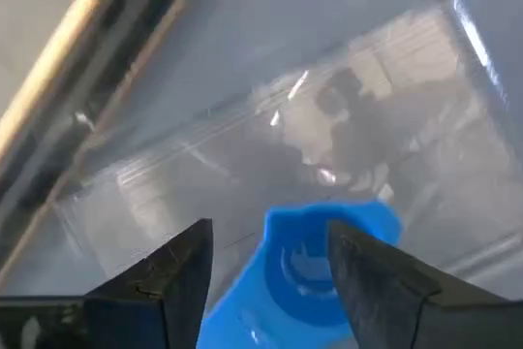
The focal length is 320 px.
the blue cup @ x=317, y=267 axial distance ahead of gripper = 1.2cm
end effector lateral offset to the blue cup @ x=317, y=267 = right 2.1cm
Image up/down needed from the gripper's centerline for the blue cup @ x=317, y=267 = down
